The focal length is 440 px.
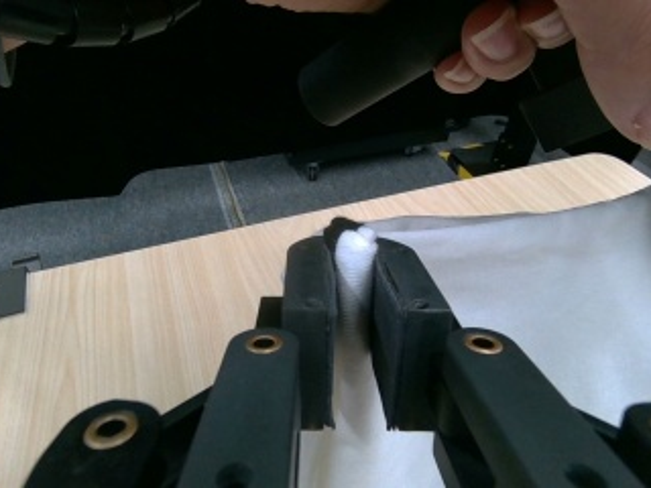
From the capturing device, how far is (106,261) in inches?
12.77

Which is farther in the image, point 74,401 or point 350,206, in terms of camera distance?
point 350,206

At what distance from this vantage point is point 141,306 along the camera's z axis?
0.297 meters

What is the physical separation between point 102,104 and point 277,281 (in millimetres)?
988

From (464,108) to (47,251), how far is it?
1439mm

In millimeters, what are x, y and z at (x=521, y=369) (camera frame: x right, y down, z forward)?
(28, 18, 65)

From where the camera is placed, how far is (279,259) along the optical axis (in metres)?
0.337

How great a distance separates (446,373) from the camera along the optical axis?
7.0 cm

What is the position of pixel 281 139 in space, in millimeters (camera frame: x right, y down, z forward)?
(-139, -328, 1378)

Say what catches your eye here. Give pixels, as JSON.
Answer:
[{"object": "cloth", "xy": [564, 295]}]

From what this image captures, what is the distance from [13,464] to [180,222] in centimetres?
104.7

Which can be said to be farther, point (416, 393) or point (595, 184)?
point (595, 184)

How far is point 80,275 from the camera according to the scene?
31.3 cm

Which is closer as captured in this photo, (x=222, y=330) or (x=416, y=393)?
(x=416, y=393)

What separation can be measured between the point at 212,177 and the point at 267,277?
1.126m

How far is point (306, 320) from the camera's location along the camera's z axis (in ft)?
0.247

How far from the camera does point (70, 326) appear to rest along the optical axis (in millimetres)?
281

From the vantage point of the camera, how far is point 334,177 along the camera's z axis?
4.718ft
